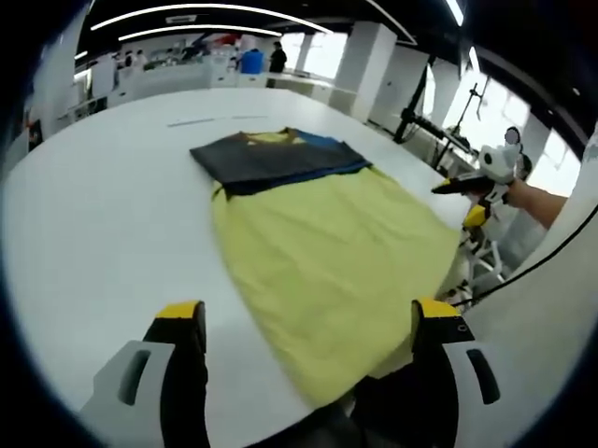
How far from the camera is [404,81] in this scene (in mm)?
3286

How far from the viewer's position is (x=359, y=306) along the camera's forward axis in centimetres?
17.1

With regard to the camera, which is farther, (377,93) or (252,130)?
(377,93)

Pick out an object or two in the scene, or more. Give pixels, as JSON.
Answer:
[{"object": "white table", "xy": [102, 215]}]

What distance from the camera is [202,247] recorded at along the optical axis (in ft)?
0.590

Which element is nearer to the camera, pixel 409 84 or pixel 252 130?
pixel 252 130

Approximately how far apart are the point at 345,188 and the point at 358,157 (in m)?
0.124

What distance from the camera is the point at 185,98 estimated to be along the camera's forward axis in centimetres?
60.8

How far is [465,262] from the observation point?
4.620 feet

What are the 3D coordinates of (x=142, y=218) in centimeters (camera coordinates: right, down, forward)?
(-20.0, -0.2, 18.1)

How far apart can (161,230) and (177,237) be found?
26mm

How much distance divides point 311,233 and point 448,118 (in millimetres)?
4653

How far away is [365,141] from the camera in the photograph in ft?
1.836

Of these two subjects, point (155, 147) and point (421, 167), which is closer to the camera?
point (155, 147)

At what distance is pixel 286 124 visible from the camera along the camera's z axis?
1.649 ft

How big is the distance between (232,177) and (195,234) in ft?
0.318

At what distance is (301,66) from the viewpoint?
4.350 metres

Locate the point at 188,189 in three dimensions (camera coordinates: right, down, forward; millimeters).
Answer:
(-161, -43, 234)
